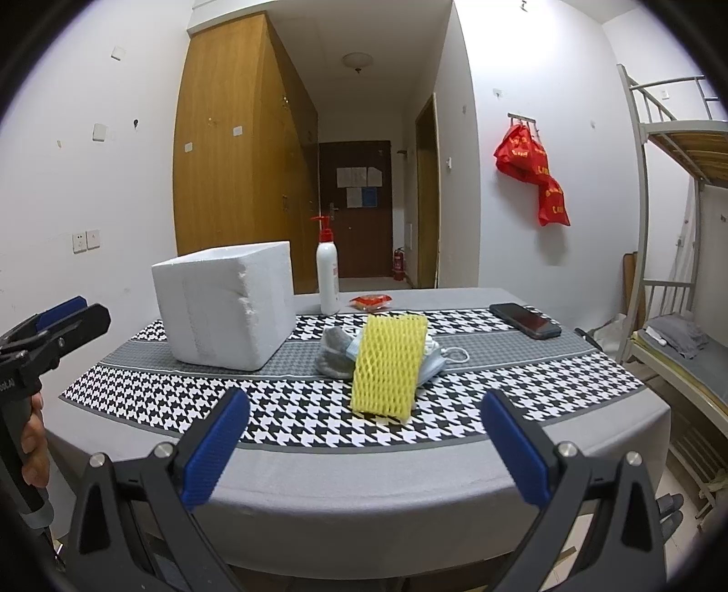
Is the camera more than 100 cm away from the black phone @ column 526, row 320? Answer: no
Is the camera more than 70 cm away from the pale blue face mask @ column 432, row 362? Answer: no
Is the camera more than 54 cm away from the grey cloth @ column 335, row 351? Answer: no
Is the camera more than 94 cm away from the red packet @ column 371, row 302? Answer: no
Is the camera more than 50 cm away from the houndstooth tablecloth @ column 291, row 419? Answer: no
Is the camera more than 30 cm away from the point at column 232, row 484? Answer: no
